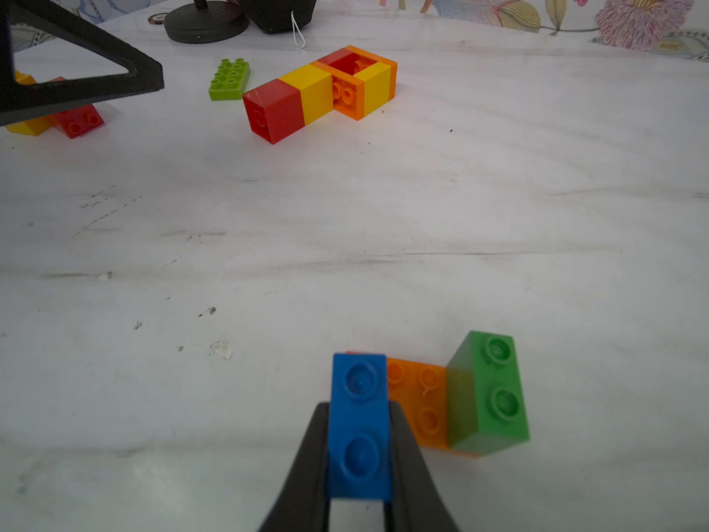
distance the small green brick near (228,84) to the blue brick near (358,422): 13 inches
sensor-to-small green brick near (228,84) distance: 12 inches
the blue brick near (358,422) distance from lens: 3 inches
